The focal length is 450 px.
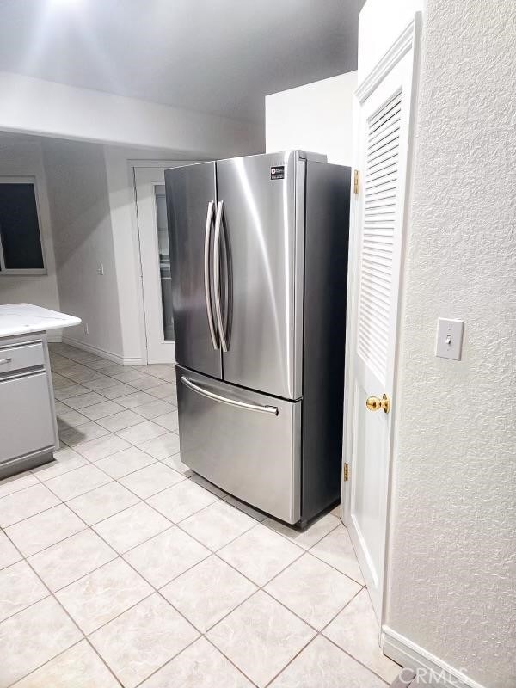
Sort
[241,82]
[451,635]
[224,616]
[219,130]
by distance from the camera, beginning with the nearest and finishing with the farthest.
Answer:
1. [451,635]
2. [224,616]
3. [241,82]
4. [219,130]

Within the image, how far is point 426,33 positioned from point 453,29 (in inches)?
3.1

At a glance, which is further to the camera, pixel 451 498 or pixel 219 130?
pixel 219 130

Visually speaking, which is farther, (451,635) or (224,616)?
(224,616)

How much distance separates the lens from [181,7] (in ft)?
7.11

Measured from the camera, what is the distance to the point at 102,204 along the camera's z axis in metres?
4.70

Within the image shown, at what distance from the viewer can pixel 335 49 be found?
280cm

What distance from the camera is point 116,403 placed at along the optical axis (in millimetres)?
3982

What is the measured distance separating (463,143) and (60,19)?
2.14m

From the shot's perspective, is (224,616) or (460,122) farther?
(224,616)

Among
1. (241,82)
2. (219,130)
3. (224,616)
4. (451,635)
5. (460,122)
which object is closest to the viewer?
(460,122)

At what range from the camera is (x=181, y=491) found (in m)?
2.66

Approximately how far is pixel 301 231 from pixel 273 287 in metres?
0.27

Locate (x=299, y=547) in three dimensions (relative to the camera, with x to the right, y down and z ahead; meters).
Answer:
(0.20, 0.98, 2.18)

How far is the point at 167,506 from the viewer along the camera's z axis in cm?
251

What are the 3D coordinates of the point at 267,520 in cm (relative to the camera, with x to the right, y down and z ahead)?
(5, 93, 239)

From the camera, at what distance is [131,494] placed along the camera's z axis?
2639 mm

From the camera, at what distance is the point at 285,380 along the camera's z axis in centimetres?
208

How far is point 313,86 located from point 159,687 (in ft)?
9.09

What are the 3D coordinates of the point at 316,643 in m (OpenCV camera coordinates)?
(0.22, 1.10, 1.67)

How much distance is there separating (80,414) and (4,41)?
2578 millimetres

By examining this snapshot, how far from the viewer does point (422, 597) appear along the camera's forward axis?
4.85 ft

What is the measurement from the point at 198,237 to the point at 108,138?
1.74m
